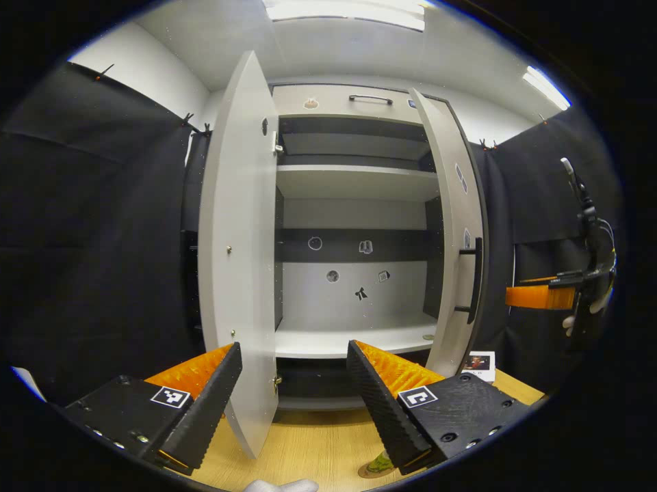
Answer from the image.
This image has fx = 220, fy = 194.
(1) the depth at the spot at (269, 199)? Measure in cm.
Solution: ~37.5 centimeters
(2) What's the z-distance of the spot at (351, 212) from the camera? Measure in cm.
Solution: ~67.9 centimeters
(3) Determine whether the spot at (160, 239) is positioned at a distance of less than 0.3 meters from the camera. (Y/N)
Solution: N
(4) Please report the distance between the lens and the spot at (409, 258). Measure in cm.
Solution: ~69.5 centimeters
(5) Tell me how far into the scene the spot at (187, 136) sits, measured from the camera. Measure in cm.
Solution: ~84.7 centimeters
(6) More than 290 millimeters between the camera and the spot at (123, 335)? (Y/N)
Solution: Y
